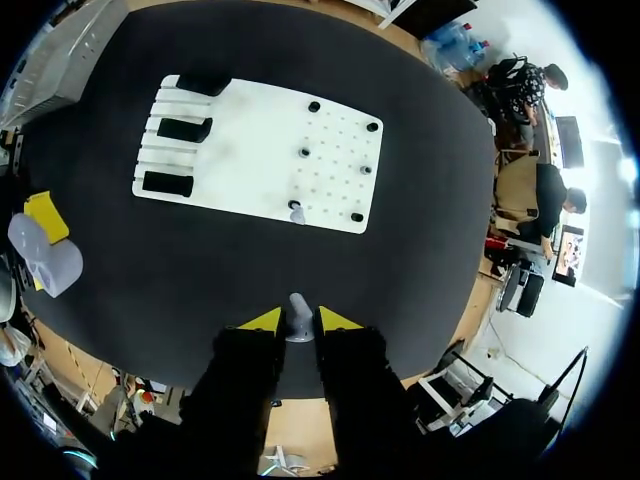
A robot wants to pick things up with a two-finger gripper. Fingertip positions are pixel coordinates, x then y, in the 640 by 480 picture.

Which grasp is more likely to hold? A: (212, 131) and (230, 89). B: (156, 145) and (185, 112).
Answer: B

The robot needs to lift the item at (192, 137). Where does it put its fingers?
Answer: [[183, 151], [193, 115]]

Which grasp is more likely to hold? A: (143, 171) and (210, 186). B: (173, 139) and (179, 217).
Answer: A

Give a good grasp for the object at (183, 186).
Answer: [[170, 203], [176, 164]]

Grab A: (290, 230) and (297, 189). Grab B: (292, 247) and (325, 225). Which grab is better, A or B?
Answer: A

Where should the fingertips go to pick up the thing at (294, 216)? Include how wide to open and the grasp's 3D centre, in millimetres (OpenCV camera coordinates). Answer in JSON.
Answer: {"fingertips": [[277, 210], [308, 210]], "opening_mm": 35, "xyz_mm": [-16, -25, 232]}

